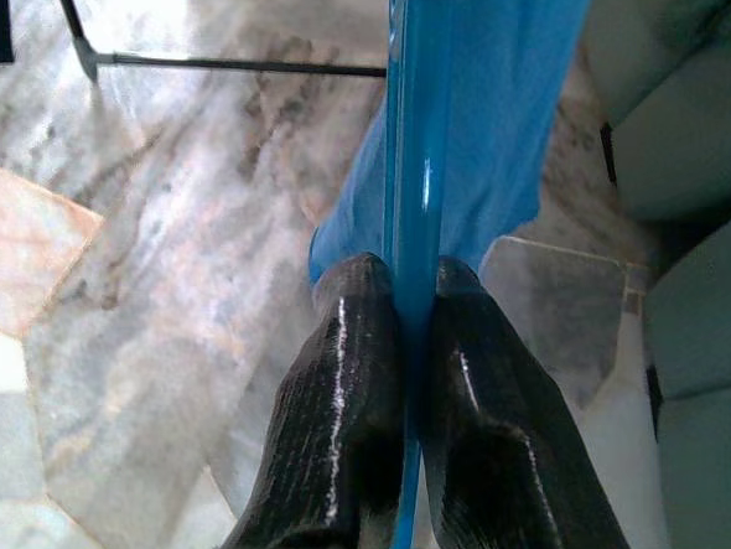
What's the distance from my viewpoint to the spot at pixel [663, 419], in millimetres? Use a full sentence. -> From the viewpoint of this photo, the spot at pixel [663, 419] is 711 mm away.
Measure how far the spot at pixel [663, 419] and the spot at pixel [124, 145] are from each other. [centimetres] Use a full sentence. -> The straight-line distance between the spot at pixel [663, 419] and the spot at pixel [124, 145] is 90.1 cm.
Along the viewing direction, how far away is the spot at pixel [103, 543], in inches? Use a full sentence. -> Looking through the camera, the spot at pixel [103, 543] is about 24.0 in away.
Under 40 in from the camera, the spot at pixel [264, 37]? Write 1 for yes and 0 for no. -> 1
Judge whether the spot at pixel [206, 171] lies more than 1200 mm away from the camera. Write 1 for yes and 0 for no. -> 0
